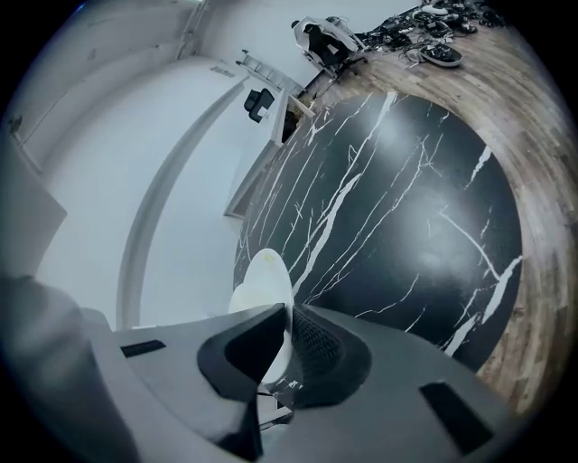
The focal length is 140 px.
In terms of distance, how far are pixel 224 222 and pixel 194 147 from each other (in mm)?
972

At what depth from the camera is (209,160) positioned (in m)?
1.305

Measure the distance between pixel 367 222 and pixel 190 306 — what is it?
1.352 metres

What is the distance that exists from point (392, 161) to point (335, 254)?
6.02 inches

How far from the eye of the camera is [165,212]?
961 mm

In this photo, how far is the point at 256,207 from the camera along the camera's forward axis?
55.7 cm

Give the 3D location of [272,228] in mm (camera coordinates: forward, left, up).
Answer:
(379, 48, 17)

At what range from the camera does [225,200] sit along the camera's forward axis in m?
1.337

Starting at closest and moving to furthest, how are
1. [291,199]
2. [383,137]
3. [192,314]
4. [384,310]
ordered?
1. [384,310]
2. [383,137]
3. [291,199]
4. [192,314]

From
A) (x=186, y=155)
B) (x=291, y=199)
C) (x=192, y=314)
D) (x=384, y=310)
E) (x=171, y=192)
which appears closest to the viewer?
(x=384, y=310)

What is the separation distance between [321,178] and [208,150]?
170.0 centimetres

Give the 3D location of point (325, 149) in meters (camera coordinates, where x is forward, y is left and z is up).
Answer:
(0.269, -0.080, 0.188)

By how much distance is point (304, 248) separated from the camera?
0.249 meters

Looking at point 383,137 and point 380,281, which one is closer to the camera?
point 380,281

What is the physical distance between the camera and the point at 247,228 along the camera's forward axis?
577 mm

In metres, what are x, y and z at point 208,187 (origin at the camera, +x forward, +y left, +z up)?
(1.248, 0.839, 0.485)

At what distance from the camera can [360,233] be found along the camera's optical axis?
6.55 inches

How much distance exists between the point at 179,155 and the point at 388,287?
6.012 feet

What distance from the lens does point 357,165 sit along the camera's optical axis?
0.193m

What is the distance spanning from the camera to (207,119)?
1.353m

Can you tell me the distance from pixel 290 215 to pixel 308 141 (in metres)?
0.226

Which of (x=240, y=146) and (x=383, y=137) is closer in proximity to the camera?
(x=383, y=137)

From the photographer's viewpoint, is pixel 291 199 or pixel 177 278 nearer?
pixel 291 199
